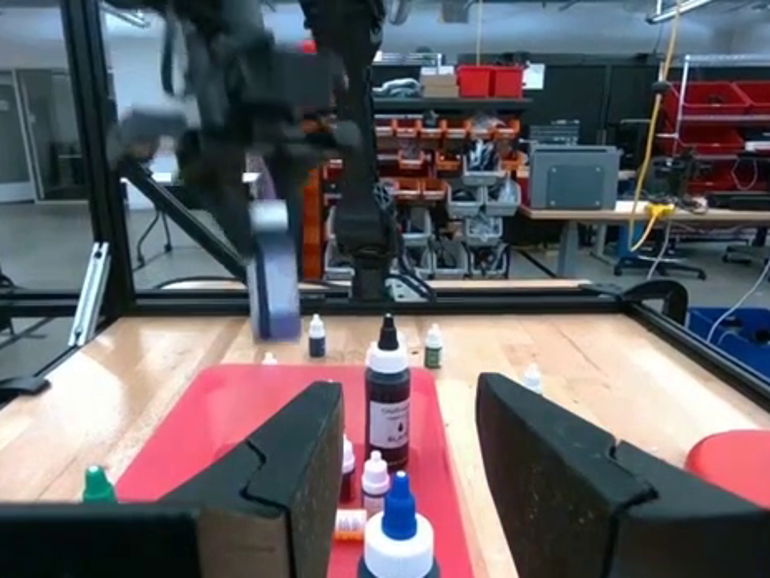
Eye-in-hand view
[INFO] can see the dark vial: True.
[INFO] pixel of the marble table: Marble table not visible.
